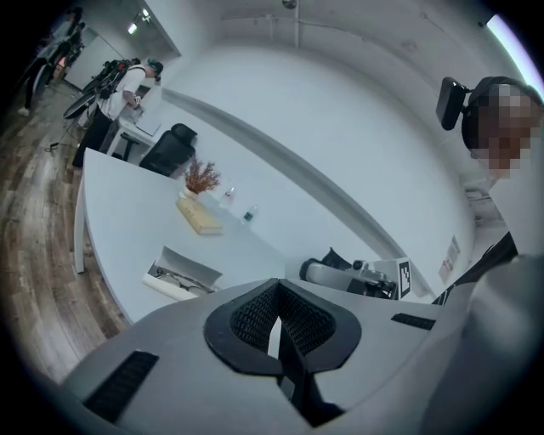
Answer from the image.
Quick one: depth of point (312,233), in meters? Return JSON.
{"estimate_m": 1.078}
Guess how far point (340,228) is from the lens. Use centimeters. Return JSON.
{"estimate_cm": 106.3}
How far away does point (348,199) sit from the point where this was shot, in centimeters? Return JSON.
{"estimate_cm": 97.1}
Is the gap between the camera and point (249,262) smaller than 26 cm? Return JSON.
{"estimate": false}
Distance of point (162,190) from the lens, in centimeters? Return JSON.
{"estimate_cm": 53.0}
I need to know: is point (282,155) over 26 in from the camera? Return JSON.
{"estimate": true}
